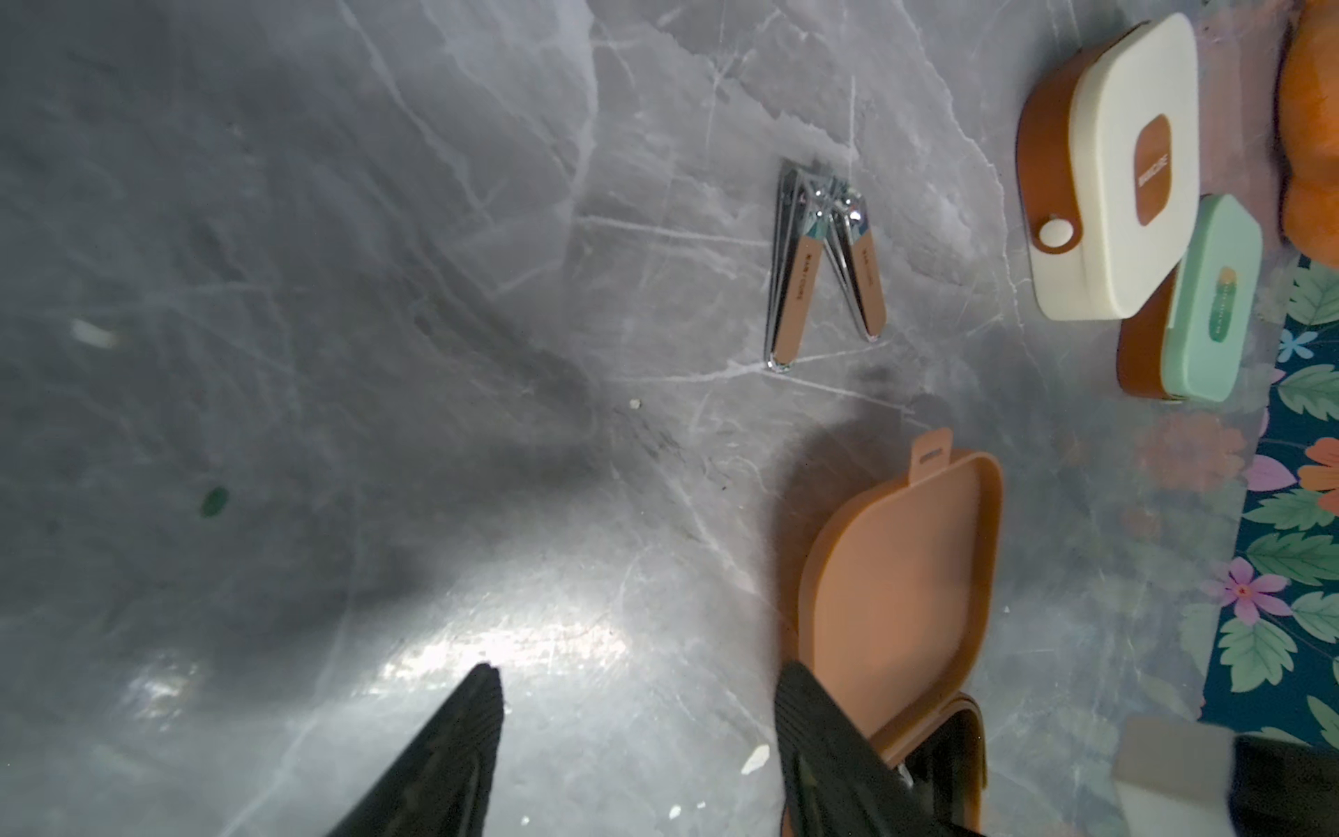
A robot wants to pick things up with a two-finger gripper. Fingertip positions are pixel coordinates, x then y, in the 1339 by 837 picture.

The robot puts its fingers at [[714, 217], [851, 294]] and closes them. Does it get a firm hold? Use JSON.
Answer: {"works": true}

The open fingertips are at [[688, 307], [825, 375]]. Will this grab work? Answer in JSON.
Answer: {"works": false, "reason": "slips"}

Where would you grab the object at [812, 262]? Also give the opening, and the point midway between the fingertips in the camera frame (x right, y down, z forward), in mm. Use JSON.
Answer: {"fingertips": [[748, 245], [827, 285]], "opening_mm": 36, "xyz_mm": [46, -47, 151]}

